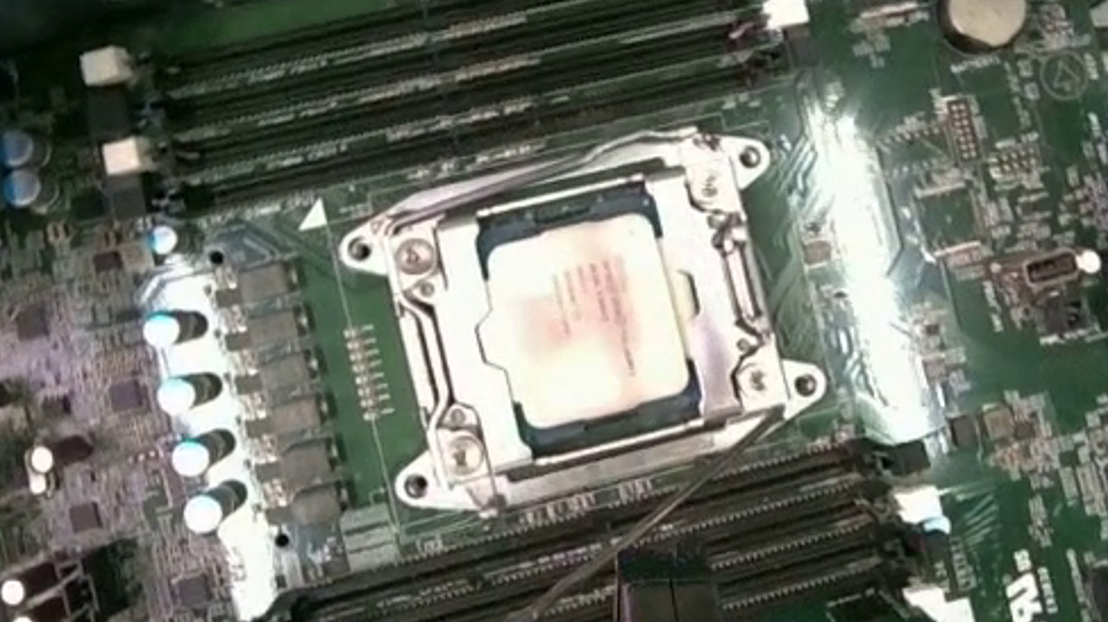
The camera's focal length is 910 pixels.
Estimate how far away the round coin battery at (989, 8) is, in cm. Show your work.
True span ≈ 2.3 cm
Endpoints: (936, 2), (1028, 13)
Span in pixels = √((1028 − 936)² + (13 − 2)²) = 93 px
Depth = focal length × true span ÷ span in pixels = 910 × 2.3 ÷ 93 = 22.5 cm
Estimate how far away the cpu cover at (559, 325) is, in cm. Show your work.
True span ≈ 8.3 cm
Endpoints: (409, 364), (759, 275)
Span in pixels = √((759 − 409)² + (364 − 275)²) = 361 px
Depth = focal length × true span ÷ span in pixels = 910 × 8.3 ÷ 361 = 20.9 cm
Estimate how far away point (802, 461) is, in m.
0.212
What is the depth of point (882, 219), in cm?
22.1
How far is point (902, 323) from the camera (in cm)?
22.0
